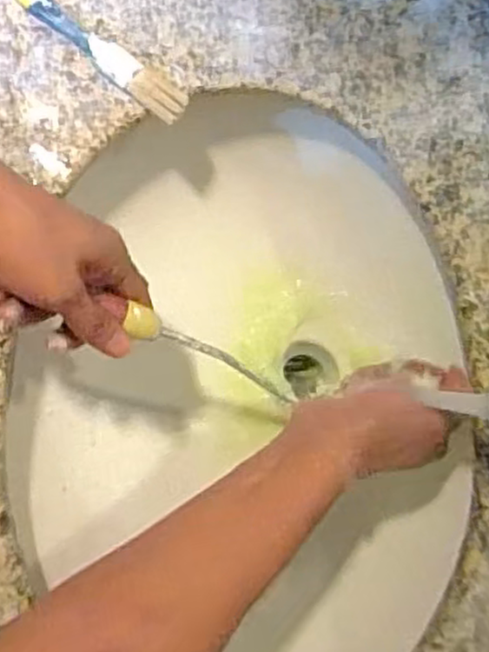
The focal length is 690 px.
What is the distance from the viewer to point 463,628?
1.666 feet

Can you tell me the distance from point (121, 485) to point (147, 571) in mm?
169

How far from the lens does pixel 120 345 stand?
1.466 feet

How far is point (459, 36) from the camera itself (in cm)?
51.6

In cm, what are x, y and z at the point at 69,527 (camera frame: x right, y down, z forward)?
(-13.3, 14.3, 55.5)

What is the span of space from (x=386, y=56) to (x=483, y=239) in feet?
0.507

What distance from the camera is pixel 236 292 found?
620 mm

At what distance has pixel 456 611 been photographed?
1.671 ft

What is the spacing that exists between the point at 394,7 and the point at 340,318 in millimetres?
269

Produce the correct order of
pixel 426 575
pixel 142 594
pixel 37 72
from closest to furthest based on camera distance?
1. pixel 142 594
2. pixel 37 72
3. pixel 426 575

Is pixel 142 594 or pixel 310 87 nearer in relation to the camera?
pixel 142 594

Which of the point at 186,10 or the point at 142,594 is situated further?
the point at 186,10

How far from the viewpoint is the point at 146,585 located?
0.421 m

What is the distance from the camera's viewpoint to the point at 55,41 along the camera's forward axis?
485mm

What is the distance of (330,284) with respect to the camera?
0.624 metres

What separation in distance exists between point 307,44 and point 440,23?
4.22 inches

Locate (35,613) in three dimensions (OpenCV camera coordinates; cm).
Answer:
(-11.5, 15.0, 41.4)

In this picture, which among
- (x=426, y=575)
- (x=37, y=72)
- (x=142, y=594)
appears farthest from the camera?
(x=426, y=575)

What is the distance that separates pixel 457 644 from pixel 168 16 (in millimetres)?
469

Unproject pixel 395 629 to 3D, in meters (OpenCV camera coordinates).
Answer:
(0.102, 0.200, 0.552)

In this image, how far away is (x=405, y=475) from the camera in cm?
60.6

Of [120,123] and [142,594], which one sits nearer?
[142,594]

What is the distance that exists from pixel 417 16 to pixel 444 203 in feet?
0.490
